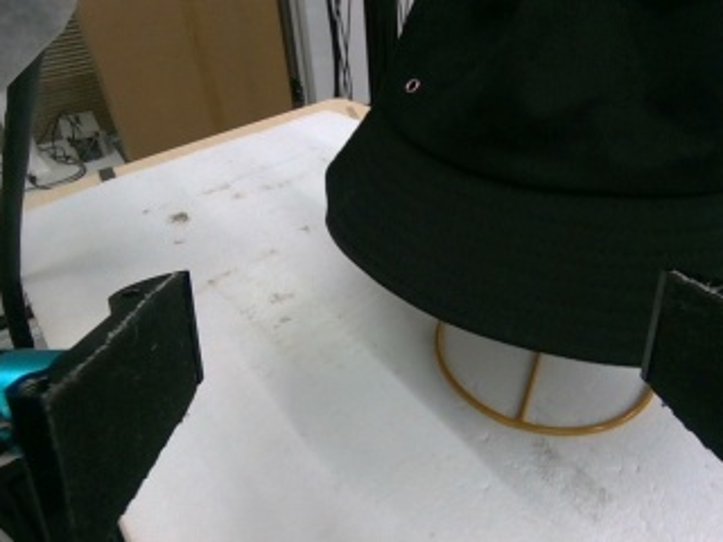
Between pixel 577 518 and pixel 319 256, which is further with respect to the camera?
pixel 319 256

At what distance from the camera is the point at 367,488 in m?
0.29

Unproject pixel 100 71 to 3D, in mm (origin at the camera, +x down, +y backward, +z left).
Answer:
(-756, -1852, 986)

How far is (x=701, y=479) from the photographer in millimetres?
270

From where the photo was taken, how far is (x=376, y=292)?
0.43 metres

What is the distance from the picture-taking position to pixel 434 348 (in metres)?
0.37

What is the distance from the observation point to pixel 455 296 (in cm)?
20.4

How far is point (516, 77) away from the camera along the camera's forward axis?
0.20 m

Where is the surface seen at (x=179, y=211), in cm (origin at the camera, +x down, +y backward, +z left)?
(-7.2, -59.3, 21.9)

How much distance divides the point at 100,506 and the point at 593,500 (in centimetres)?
27.9

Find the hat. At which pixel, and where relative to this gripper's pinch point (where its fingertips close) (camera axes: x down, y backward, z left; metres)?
(615,170), offset (-0.049, -0.085, -0.093)

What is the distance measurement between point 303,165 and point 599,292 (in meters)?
0.53

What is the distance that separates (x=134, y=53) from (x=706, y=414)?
7.225 feet

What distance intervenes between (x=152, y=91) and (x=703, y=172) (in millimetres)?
2149

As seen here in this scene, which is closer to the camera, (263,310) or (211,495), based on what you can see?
(211,495)

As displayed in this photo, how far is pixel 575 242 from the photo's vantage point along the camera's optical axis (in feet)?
0.66

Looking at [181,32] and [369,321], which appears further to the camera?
[181,32]

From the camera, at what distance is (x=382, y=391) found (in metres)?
0.34
